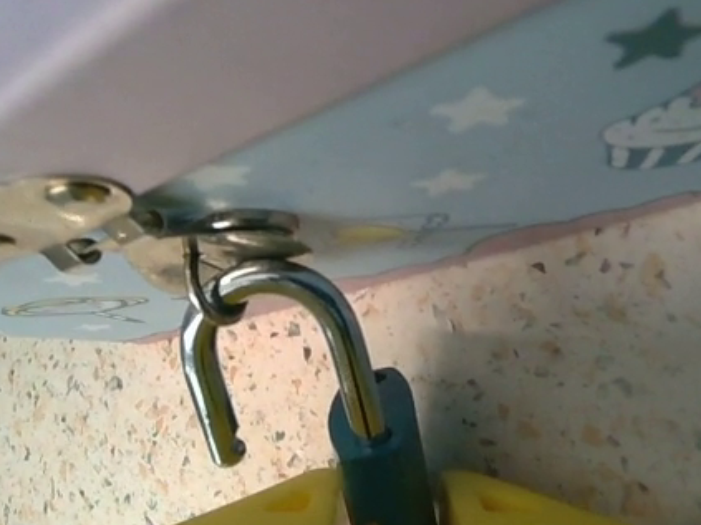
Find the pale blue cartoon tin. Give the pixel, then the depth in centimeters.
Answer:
(597, 73), 5.1 centimeters

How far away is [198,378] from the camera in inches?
3.51

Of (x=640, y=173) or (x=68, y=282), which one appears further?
(x=68, y=282)

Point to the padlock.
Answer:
(386, 520)

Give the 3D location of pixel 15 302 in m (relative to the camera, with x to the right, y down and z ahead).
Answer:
(-0.052, 0.006, 0.103)

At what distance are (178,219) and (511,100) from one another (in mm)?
39

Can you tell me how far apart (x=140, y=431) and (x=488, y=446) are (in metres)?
0.088

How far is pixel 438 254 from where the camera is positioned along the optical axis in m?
0.097

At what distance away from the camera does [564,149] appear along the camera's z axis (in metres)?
0.065

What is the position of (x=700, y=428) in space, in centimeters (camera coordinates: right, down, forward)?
(4.4, 2.1, 7.8)

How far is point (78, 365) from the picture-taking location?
17.1 centimetres

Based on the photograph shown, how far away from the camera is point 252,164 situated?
0.062 m

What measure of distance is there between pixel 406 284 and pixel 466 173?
4.3 cm

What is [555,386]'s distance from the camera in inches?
3.57

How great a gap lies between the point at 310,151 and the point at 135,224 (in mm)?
23

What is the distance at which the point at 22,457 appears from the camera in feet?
0.596

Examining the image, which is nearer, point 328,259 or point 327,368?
point 328,259

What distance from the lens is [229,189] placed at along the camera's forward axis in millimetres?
67
